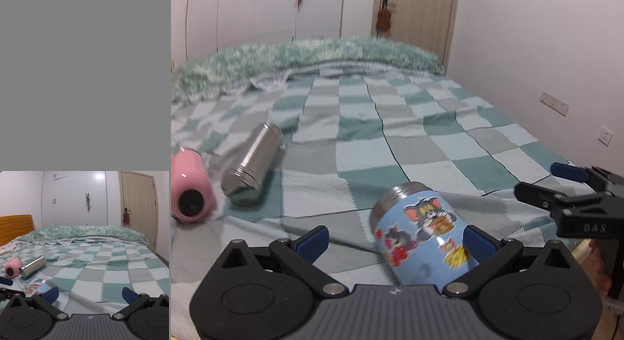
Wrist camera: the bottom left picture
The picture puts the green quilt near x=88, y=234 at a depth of 98.8 centimeters.
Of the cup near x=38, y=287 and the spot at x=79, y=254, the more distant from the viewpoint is the spot at x=79, y=254.
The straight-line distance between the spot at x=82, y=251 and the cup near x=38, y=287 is 51.6 centimeters.
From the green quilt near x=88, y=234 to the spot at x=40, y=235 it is 66.9 centimeters.
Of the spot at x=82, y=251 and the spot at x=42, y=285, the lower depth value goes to the spot at x=42, y=285.
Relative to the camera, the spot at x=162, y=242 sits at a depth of 154.6 centimeters.
